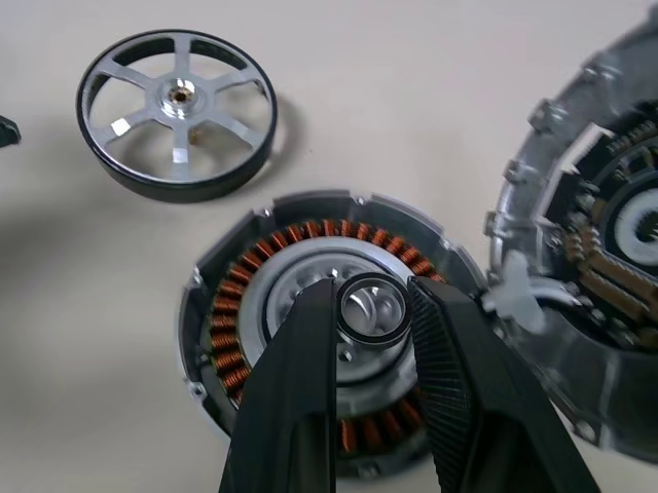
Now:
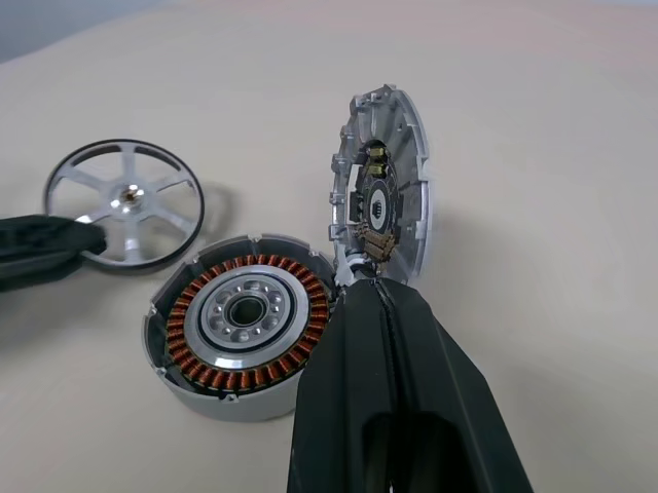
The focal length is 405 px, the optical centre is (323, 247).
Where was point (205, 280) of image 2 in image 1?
[276, 245]
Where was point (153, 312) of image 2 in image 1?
[196, 282]
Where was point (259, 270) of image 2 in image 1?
[361, 250]
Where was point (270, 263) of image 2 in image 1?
[376, 241]
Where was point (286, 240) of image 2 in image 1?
[408, 214]
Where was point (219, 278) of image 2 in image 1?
[300, 248]
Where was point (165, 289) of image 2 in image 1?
[218, 248]
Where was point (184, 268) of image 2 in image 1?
[250, 220]
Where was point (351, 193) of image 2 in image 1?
[562, 174]
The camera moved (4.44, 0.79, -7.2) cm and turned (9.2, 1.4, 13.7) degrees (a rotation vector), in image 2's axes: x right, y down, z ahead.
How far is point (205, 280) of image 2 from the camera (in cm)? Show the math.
Match in image 1: (276, 245)
Lens distortion: small
Without the rotation = (276, 245) rotated by (-9.2, -1.4, -13.7) degrees = (274, 323)
Shift in x = 274 − 205 = 69 px
Pixels from centre = 274 − 323 = -49 px
Depth = (focal length × move right − pixels from centre × move ahead) ÷ shift = (405 × 4.44 − (-49) × (-7.2)) ÷ 69 = (1798.2 − 352.8) ÷ 69 = 1445.4 ÷ 69 = 20.9 cm
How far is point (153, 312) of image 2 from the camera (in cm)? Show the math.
Match in image 1: (196, 282)
Lens distortion: small
Without the rotation = (196, 282) rotated by (-9.2, -1.4, -13.7) degrees = (201, 381)
Shift in y = 381 − 312 = 69 px
Pixels from centre = 381 − 247 = 134 px
Depth = (focal length × move down − pixels from centre × move ahead) ÷ shift = (405 × 0.79 − 134 × (-7.2)) ÷ 69 = (319.95 − (-964.8)) ÷ 69 = 1284.75 ÷ 69 = 18.6 cm
